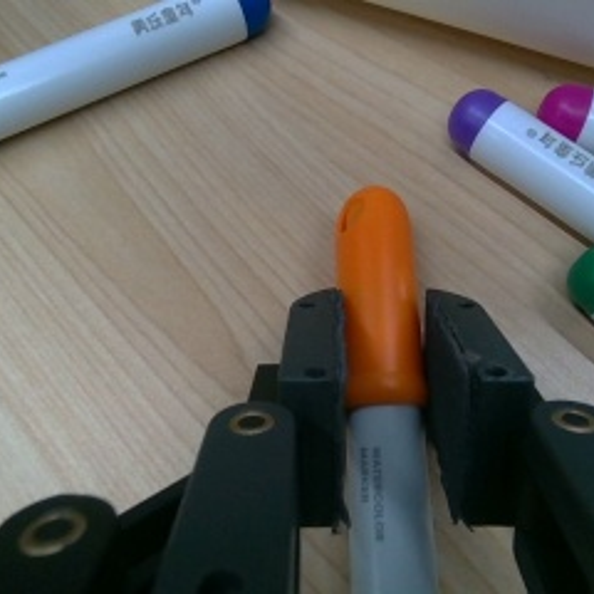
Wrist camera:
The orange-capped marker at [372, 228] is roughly 0.013 m across.
